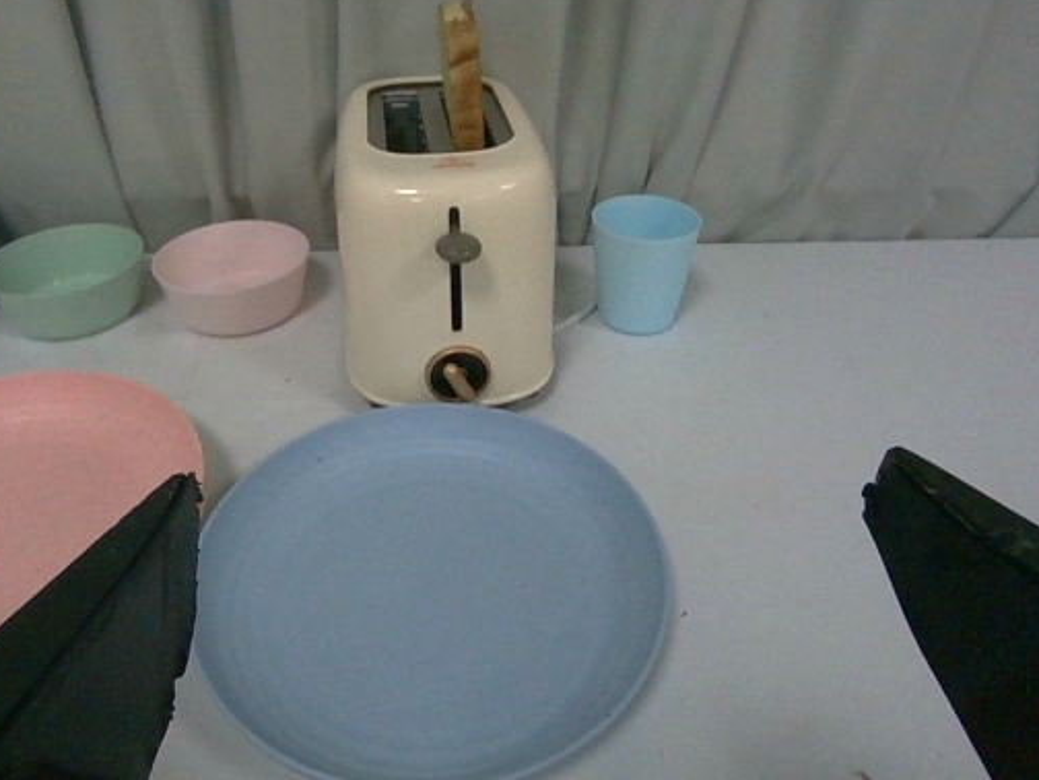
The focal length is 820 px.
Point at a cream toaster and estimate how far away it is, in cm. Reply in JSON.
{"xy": [444, 228], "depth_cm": 45.6}
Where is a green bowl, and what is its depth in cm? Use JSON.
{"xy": [64, 304], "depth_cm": 60.1}
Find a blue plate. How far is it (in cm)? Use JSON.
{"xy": [436, 585], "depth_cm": 41.0}
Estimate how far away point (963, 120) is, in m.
0.669
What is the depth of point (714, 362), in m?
0.583
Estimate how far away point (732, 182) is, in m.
0.695
